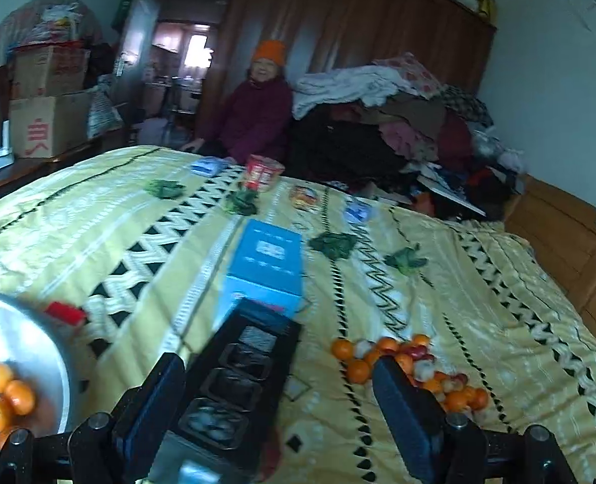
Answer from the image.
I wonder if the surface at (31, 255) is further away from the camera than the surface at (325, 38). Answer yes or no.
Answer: no
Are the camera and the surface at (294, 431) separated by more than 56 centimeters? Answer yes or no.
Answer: no
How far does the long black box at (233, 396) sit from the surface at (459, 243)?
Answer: 123.6 centimeters
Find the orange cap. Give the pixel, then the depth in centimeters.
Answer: (270, 51), 144.3 centimeters
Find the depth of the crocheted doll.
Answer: I don't see the crocheted doll anywhere in the frame.
